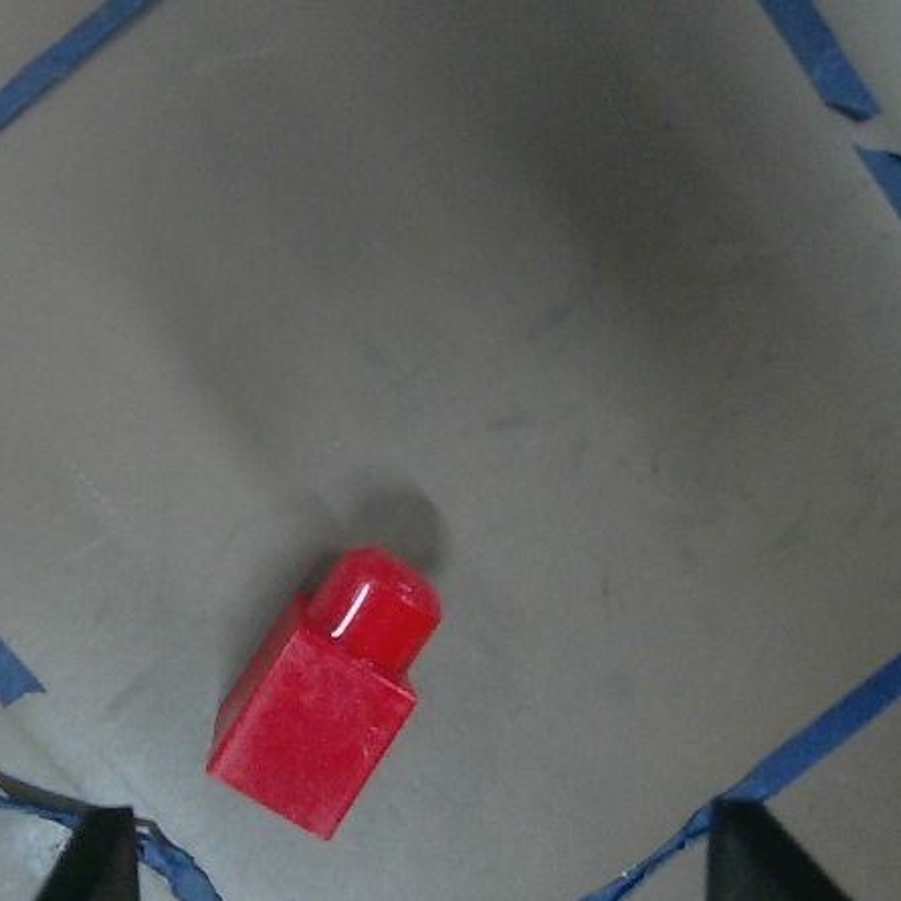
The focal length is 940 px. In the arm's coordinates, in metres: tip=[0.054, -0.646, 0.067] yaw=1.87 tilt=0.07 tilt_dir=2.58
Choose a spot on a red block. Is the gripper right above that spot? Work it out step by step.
Red block: pixel (326, 706)
Spot straight below the gripper: (394, 746)
Error right in the picture ≈ -0.014 m
Error up in the picture ≈ 0.009 m
Picture right, in the arm's axes = (cos(yaw), sin(yaw)) = (cos(1.87), sin(1.87)) = (-0.295, 0.956)
Picture up, in the arm's axes = (-sin(yaw), cos(yaw)) = (-0.956, -0.295)
Move = error right × picture right + error up × picture up = -0.014 × (-0.295, 0.956) + 0.009 × (-0.956, -0.295) = (-0.004, -0.016) m
Target = tip + move = (0.054, -0.646) + (-0.004, -0.016) = (0.050, -0.662) m
Distance to move = √((-0.004)² + (-0.016)²) = 0.016 m
Lined up (within 0.02 m)? 0.016 < 0.02, so yes
